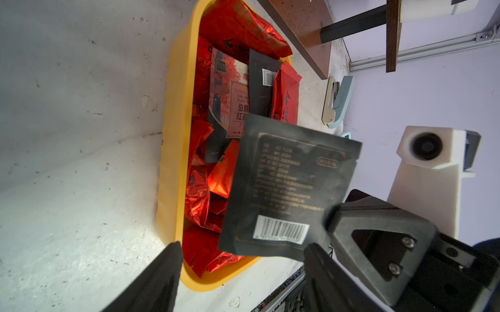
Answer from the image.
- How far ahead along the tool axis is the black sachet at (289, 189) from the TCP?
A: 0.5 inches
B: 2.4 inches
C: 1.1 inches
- C
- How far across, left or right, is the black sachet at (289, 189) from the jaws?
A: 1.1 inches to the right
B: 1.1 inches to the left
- A
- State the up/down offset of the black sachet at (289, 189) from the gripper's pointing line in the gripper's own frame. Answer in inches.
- 0.7 inches up
